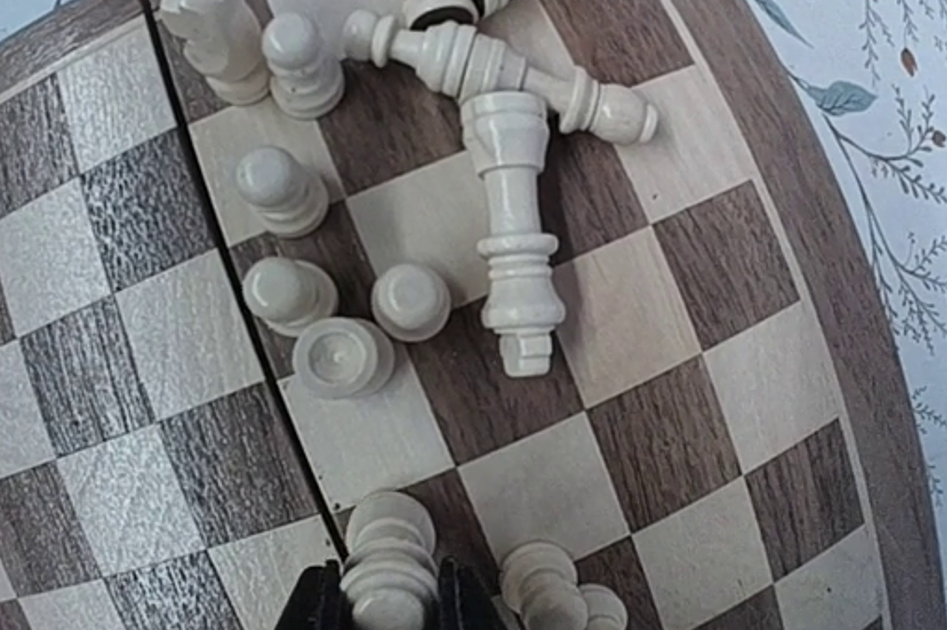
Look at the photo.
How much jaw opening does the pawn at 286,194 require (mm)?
12 millimetres
